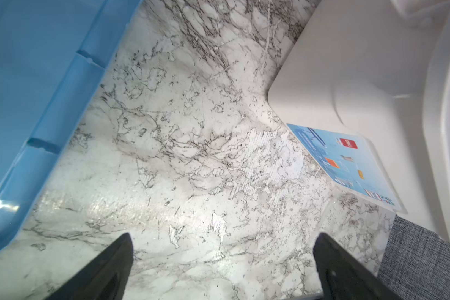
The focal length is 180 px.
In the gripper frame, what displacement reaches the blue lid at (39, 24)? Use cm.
Shift 13.2 cm to the left, 9.8 cm up and 9.7 cm forward.
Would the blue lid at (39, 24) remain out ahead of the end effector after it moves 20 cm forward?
Nope
